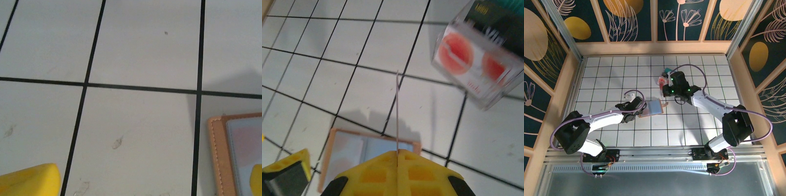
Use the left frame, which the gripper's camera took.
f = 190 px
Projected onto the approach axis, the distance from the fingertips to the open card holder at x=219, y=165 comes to 1.5 in.
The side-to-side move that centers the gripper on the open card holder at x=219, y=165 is 1.9 in right.
